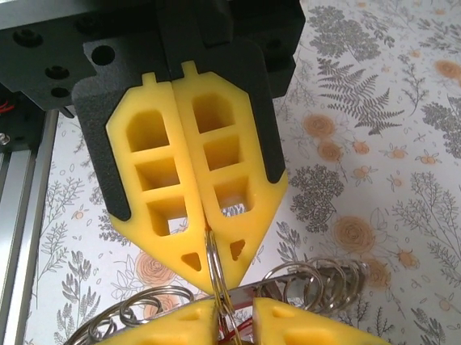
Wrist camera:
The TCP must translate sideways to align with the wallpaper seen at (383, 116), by 197 mm right.
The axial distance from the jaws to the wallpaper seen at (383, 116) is 338 mm.
